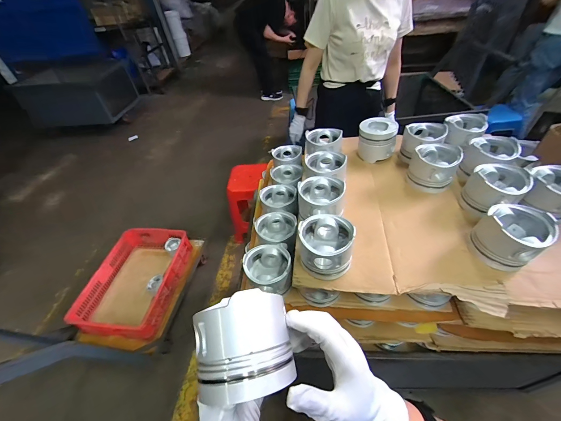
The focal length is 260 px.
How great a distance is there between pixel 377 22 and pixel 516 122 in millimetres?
1285

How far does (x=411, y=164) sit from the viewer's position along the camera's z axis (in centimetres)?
66.6

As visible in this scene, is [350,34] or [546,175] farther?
[350,34]

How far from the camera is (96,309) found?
1393mm

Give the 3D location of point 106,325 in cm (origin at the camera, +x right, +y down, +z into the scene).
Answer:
(-82.8, 54.8, 124.7)

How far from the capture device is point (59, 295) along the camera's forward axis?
1682mm

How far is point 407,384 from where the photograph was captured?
1148mm

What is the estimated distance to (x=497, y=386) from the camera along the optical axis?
1.020 meters

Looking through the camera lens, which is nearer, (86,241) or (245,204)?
(245,204)

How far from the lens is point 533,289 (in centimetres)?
47.6

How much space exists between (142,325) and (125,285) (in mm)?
360

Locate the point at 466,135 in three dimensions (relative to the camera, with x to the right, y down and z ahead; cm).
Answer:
(48.6, -19.7, 69.0)

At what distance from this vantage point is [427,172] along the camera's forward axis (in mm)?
626

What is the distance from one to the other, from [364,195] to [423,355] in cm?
48.6

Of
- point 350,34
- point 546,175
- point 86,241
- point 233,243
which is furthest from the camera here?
point 86,241

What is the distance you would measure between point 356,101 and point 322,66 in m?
0.224

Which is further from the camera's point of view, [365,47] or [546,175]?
[365,47]

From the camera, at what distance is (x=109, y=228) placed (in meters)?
2.193

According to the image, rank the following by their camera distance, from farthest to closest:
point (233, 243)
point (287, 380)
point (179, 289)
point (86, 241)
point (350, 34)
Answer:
1. point (86, 241)
2. point (233, 243)
3. point (179, 289)
4. point (350, 34)
5. point (287, 380)

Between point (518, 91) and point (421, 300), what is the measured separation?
1.789 metres

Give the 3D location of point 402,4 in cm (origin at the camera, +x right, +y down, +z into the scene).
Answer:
(47.8, -80.5, 103.2)

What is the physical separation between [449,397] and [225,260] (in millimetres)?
1340

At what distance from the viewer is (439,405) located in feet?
3.630
